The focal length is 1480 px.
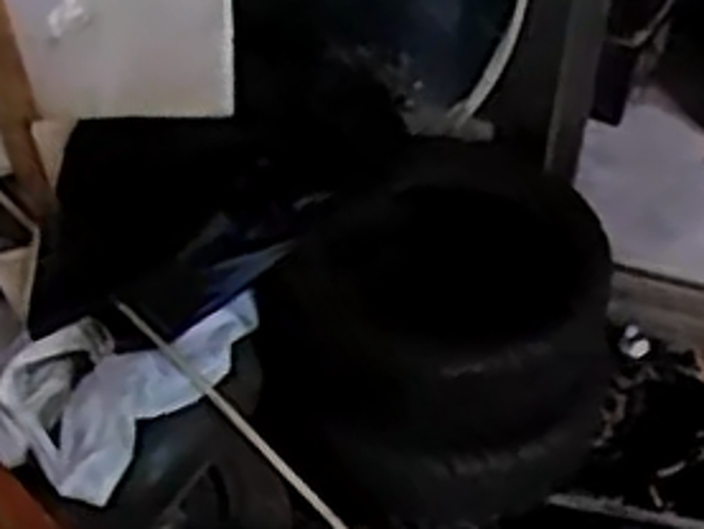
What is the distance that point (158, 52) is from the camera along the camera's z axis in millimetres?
1158

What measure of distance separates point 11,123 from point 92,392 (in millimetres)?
209

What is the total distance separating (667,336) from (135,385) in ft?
1.55

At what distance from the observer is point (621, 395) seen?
1213 mm

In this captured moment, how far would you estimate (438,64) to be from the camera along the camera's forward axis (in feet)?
3.90

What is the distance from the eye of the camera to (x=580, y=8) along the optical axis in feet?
3.81

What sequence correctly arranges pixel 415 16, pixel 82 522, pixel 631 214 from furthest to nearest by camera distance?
pixel 631 214 > pixel 415 16 > pixel 82 522

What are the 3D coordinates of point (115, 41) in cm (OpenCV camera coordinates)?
(-18.3, -17.2, 115.0)

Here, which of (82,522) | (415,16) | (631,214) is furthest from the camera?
(631,214)

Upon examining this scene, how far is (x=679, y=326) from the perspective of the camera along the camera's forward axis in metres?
1.26

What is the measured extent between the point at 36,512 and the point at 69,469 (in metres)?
0.08

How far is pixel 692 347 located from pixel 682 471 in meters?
0.14

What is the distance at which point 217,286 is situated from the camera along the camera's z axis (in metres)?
1.05

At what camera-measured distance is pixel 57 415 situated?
1.04 m

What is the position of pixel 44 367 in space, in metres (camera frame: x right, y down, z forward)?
(-0.220, 0.073, 1.048)

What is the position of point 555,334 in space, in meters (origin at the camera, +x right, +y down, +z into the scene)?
(0.140, 0.049, 1.046)

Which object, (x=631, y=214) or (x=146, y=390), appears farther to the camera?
(x=631, y=214)

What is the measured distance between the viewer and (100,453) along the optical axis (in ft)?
3.33

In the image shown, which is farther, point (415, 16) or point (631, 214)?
point (631, 214)

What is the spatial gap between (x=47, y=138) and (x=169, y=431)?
0.22 meters

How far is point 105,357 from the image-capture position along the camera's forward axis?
1032 millimetres

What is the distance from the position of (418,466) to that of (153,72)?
1.221ft
